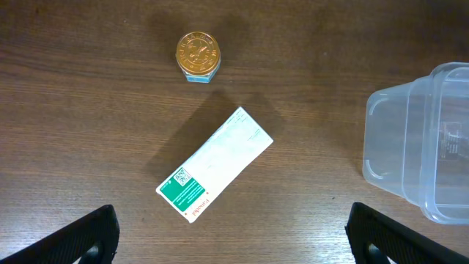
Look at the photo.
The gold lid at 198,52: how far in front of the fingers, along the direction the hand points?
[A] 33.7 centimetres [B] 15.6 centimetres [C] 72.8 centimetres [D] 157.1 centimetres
B
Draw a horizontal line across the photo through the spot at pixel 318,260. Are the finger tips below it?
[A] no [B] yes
A
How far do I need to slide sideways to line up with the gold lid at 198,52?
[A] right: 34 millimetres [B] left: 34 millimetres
B
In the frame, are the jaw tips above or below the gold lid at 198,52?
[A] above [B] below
B
